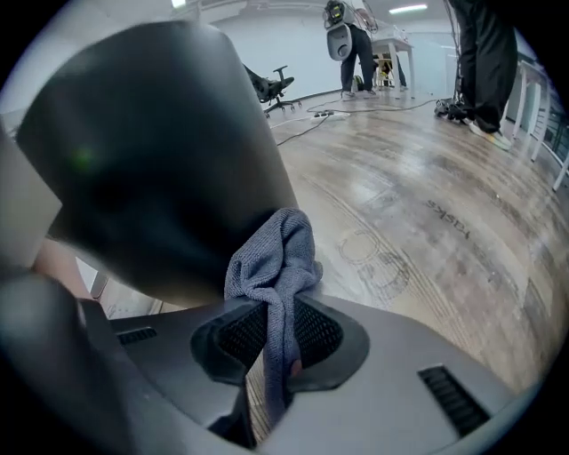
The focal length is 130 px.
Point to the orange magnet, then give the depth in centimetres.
orange magnet not found
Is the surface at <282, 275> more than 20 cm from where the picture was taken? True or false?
false
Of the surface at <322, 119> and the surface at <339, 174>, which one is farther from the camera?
surface at <322, 119>
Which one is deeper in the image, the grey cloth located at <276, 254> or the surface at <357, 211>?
surface at <357, 211>
